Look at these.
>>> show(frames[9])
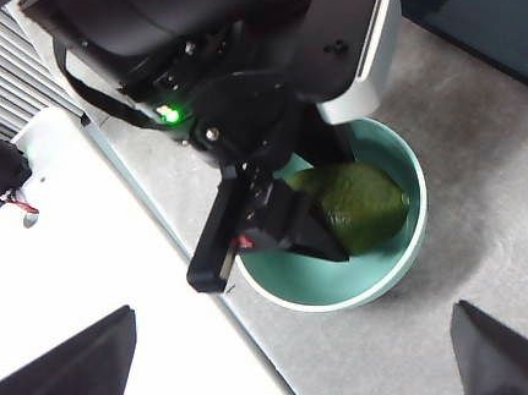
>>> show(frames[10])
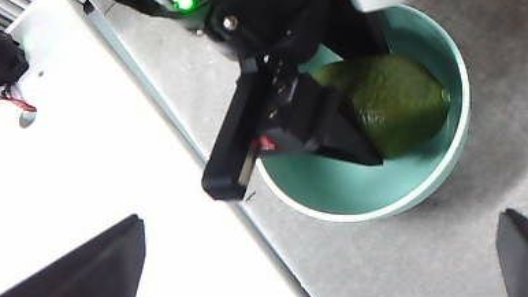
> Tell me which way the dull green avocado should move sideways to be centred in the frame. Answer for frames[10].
left
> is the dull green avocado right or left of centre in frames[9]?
right
